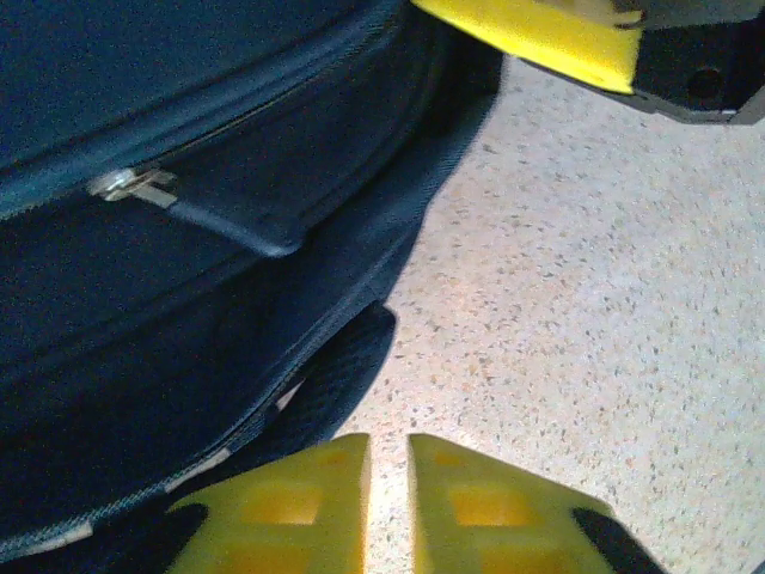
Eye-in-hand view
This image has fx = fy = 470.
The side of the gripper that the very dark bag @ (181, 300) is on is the left.
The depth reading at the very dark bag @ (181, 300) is 4.7 inches.
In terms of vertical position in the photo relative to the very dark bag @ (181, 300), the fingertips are further down.
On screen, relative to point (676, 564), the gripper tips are higher.
